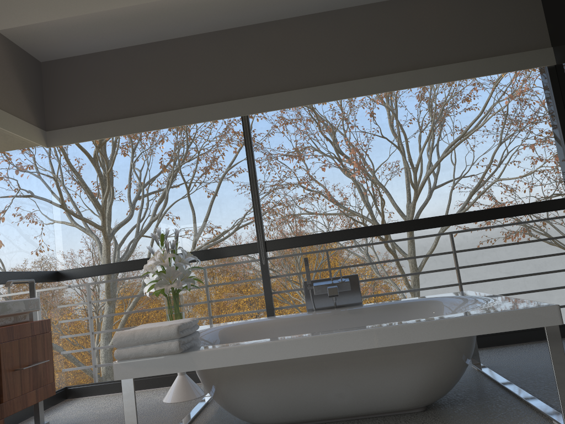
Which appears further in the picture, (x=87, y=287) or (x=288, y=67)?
(x=87, y=287)

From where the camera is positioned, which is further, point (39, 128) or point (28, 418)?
point (39, 128)

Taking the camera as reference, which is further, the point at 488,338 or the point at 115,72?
the point at 115,72

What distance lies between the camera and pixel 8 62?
398 cm

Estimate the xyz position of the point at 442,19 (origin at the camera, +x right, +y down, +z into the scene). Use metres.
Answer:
(1.37, -1.60, 4.19)

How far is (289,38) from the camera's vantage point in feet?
14.1

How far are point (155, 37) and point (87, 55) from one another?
0.68 m

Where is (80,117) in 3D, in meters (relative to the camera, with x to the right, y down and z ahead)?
(-1.82, -0.81, 4.39)

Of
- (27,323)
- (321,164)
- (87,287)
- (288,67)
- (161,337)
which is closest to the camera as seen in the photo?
(161,337)

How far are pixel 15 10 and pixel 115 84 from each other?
1154 mm

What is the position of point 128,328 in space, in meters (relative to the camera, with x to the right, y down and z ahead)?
(-2.51, 1.97, 7.97)

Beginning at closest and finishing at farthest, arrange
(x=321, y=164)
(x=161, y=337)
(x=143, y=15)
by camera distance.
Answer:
(x=161, y=337), (x=143, y=15), (x=321, y=164)

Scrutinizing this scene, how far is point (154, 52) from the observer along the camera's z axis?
14.5 ft

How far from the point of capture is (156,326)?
86.9 inches

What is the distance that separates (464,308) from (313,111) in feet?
48.1

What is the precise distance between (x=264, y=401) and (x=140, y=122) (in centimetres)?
281

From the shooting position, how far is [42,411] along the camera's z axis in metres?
3.28

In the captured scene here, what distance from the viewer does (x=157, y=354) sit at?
217 centimetres

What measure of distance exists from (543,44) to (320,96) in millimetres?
1894

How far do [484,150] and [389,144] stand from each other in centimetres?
113

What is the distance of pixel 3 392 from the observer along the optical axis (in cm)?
267

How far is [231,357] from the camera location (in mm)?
2152

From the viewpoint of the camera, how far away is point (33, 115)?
4245 mm
